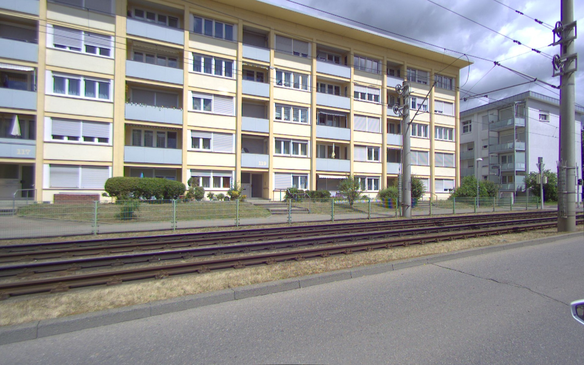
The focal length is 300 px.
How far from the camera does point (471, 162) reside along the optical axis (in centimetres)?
4872

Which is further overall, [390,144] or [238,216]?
[390,144]

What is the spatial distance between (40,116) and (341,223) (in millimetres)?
17832

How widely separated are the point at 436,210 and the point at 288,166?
11.1 metres

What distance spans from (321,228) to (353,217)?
200 inches

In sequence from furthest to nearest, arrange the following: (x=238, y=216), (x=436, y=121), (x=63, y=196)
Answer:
(x=436, y=121)
(x=63, y=196)
(x=238, y=216)

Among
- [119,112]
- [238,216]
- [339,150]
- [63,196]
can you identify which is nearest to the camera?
[238,216]

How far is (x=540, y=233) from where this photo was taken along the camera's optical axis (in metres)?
9.94

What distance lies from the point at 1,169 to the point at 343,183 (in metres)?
20.9

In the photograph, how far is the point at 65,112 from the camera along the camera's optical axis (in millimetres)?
17768

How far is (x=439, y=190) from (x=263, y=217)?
23336 mm

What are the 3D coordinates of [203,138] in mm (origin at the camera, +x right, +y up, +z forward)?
(-6508, 3212, 21507)

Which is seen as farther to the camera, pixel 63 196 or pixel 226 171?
pixel 226 171

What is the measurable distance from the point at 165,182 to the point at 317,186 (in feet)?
34.1

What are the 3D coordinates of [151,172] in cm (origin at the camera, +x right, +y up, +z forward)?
(-978, 78, 2050)

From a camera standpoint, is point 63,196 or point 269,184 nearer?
point 63,196

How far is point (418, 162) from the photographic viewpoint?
98.1ft

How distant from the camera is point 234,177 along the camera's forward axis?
72.2 feet

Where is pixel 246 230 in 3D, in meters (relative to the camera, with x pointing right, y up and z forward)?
(-1.78, -1.64, 11.27)

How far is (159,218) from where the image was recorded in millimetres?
13606

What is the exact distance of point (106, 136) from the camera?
18.7m

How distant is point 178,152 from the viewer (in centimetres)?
2020

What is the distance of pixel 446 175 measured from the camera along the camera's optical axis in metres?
31.7
